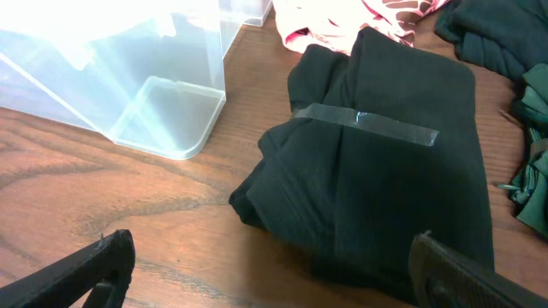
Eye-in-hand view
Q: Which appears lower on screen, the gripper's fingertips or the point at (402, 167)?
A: the gripper's fingertips
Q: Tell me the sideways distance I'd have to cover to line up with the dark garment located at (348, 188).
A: right 4.3 cm
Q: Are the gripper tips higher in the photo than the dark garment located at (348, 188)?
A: no
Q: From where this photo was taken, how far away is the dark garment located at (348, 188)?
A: 15.7 cm
